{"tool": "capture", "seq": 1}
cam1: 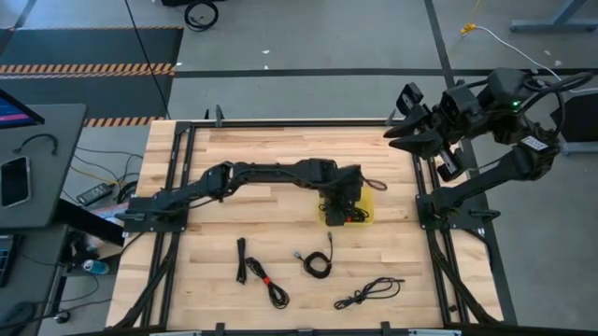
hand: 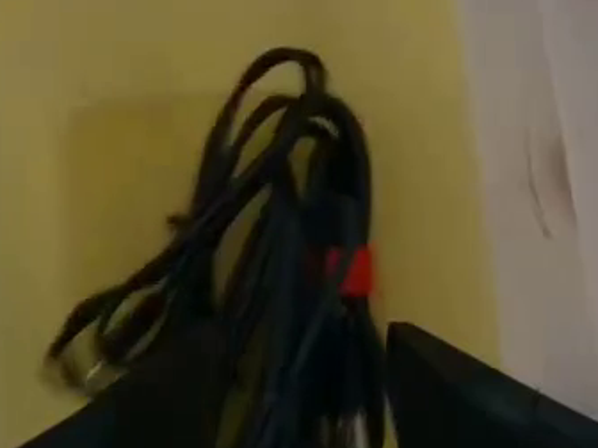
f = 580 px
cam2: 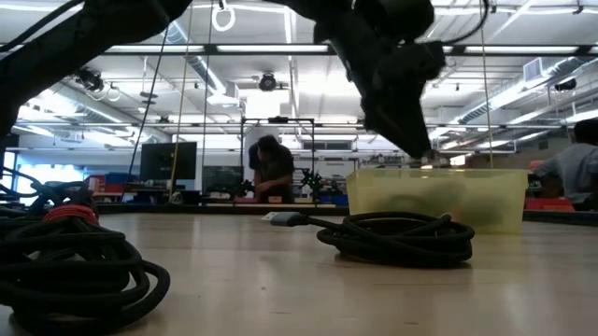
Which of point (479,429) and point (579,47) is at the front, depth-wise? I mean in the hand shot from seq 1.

point (479,429)

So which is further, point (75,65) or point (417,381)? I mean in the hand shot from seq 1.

point (75,65)

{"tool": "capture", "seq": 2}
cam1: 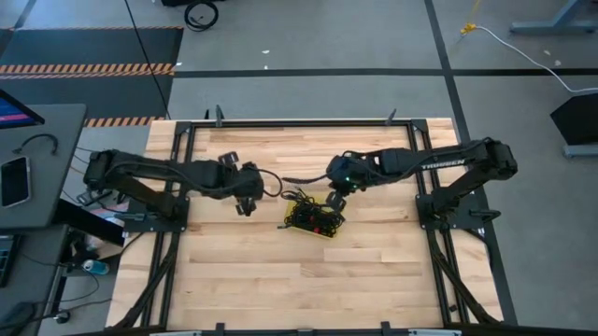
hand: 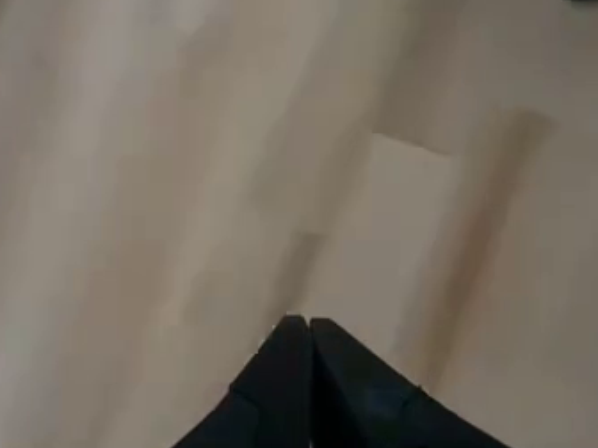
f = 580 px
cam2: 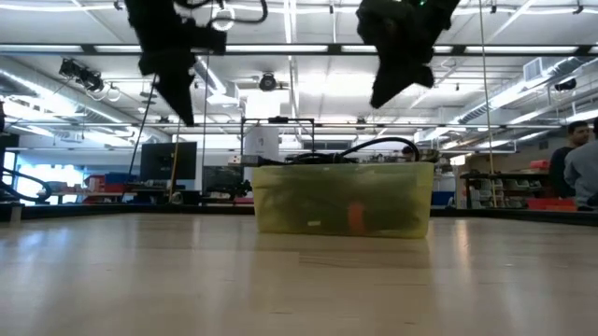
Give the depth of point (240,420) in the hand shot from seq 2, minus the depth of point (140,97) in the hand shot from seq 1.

-13.5 cm

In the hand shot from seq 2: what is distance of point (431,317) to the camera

~24.6 cm

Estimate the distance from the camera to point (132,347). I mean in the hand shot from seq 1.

~17.5 cm

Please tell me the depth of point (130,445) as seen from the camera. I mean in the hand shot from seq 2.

~29.1 cm

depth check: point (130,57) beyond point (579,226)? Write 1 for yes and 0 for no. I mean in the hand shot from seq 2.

1

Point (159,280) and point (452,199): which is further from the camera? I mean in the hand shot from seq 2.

point (159,280)

